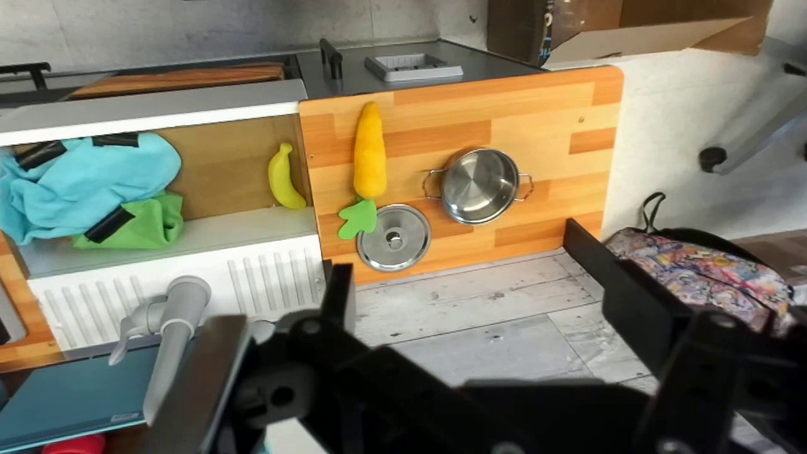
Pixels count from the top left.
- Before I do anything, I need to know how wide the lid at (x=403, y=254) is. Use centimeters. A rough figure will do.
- about 10 centimeters
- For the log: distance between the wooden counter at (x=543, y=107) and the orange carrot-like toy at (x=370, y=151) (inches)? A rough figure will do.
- about 9 inches
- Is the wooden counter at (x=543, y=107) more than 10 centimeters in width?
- yep
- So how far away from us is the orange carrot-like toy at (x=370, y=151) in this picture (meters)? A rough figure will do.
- about 0.51 meters
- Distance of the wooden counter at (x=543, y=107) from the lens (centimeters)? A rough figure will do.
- about 57 centimeters
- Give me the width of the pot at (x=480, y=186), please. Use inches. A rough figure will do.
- about 4 inches
